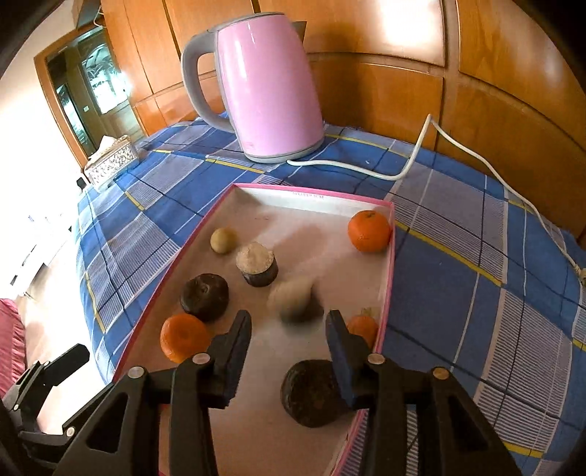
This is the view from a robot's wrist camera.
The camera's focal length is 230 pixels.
| the surface at (413, 423)/the surface at (382, 218) farther from lens | The surface at (382, 218). |
| the surface at (314, 220)/the surface at (315, 369) farther from lens | The surface at (314, 220). |
| the surface at (272, 386)/the surface at (156, 327) farther from lens | The surface at (156, 327). |
| the surface at (432, 283) observed depth | 18 centimeters. |
